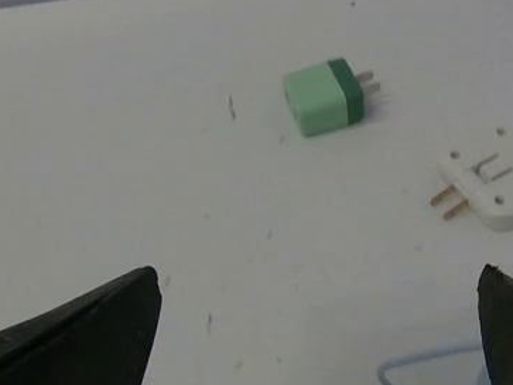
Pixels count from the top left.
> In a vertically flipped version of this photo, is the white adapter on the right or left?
Right.
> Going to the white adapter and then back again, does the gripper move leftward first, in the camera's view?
No.
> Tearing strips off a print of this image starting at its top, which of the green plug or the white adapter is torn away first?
The green plug.
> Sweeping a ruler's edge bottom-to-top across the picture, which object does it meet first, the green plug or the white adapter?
The white adapter.
